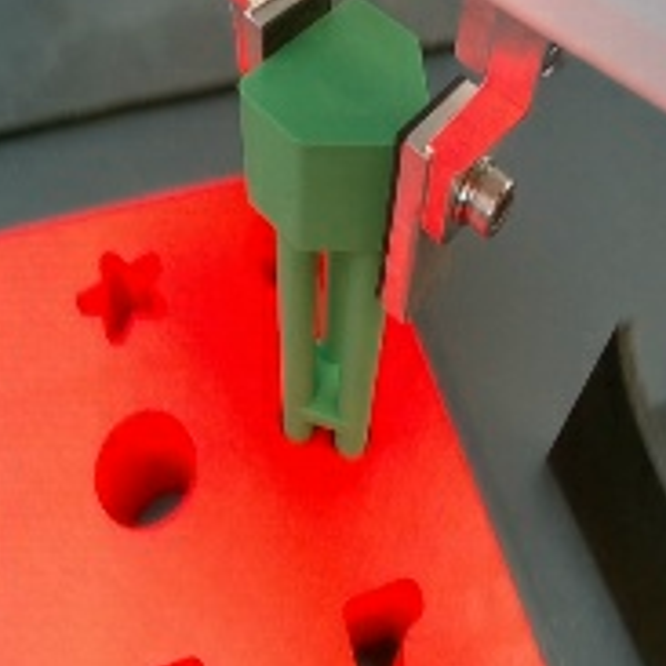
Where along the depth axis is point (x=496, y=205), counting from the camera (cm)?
Its depth is about 10.6cm.
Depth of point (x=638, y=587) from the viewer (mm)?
Approximately 223mm.
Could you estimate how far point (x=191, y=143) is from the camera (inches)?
About 14.3in.
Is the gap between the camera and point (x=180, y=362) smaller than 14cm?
No.
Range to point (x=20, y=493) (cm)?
It's roughly 19.5cm from the lens.
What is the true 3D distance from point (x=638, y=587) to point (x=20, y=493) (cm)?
Close to 23.2cm.
